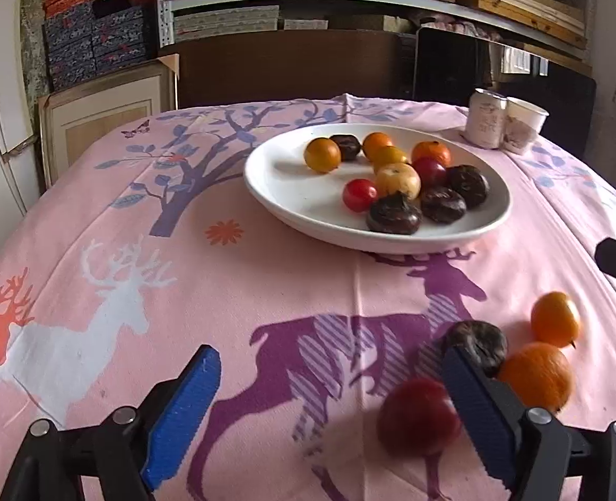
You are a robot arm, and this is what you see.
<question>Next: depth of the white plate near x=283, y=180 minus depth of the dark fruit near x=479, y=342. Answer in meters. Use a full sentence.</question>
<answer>Relative to the camera, the white plate near x=283, y=180 is deeper than the dark fruit near x=479, y=342 by 0.165 m.</answer>
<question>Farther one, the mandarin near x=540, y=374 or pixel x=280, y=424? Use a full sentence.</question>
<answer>Of the two, the mandarin near x=540, y=374 and pixel x=280, y=424, the farther is pixel x=280, y=424.</answer>
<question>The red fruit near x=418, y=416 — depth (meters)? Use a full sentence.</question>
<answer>Relative to the camera, the red fruit near x=418, y=416 sits at a depth of 0.119 m.</answer>
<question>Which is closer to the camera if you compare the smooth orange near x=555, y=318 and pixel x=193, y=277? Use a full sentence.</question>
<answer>Out of the smooth orange near x=555, y=318 and pixel x=193, y=277, closest to the camera is the smooth orange near x=555, y=318.</answer>
